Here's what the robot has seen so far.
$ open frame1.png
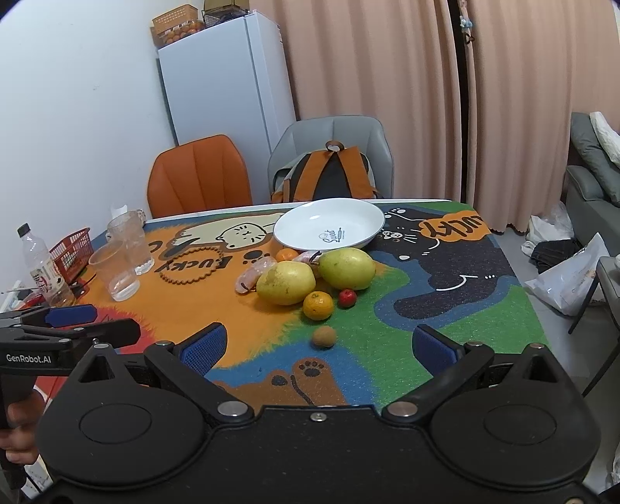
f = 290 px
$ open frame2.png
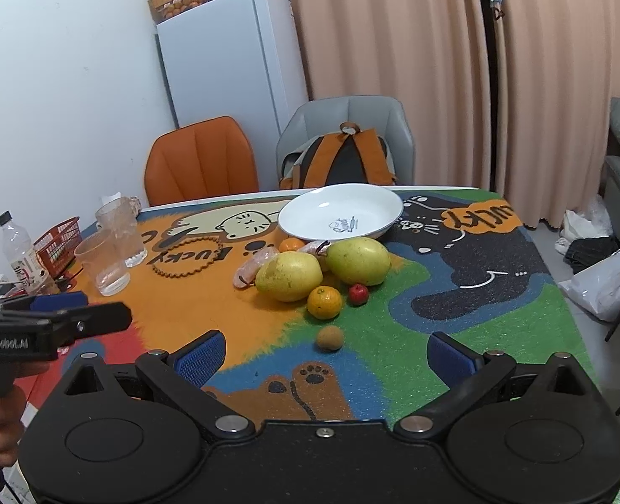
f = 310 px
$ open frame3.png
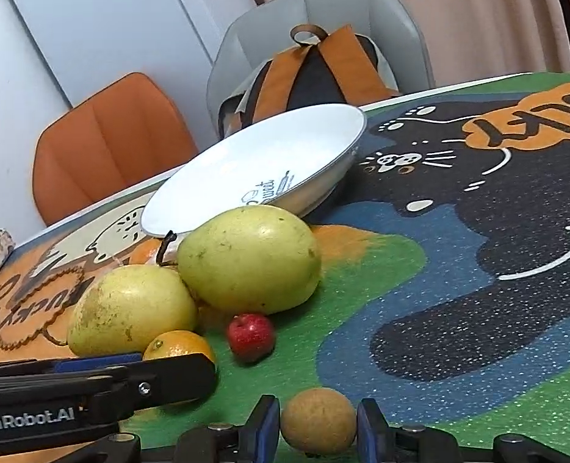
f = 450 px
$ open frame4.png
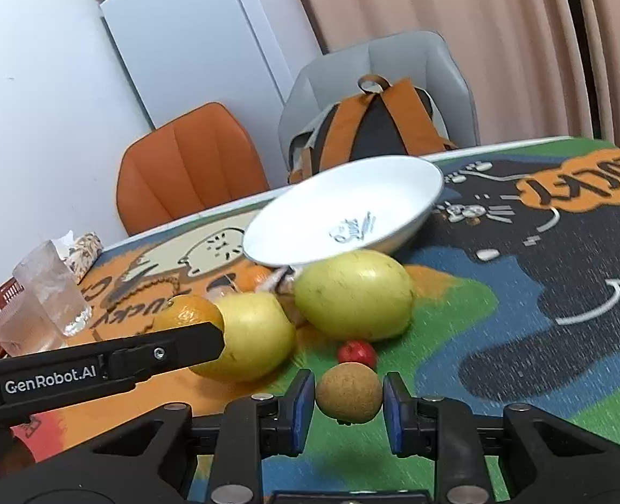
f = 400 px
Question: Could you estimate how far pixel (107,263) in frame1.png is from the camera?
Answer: 0.423 meters

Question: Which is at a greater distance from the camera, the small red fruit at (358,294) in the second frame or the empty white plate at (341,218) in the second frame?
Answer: the empty white plate

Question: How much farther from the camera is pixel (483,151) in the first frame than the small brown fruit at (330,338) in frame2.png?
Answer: 1.120 meters

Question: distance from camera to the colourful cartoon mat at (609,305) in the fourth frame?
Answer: 0.202 meters

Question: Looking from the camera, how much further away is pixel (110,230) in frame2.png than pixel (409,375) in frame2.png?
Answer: 0.209 meters

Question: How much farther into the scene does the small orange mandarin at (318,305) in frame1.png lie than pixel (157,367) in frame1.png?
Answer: 0.290 meters

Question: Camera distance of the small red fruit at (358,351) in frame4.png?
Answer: 0.240 meters

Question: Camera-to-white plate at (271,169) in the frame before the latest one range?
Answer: 0.426 meters

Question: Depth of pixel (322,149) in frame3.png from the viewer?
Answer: 0.401 meters

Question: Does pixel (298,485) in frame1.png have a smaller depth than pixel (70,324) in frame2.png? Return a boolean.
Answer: true

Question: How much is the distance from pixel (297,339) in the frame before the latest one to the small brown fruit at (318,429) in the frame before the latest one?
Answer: 0.106 meters

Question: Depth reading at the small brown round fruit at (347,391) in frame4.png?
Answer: 0.129 meters

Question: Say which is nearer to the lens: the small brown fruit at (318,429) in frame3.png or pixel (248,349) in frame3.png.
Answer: the small brown fruit at (318,429) in frame3.png

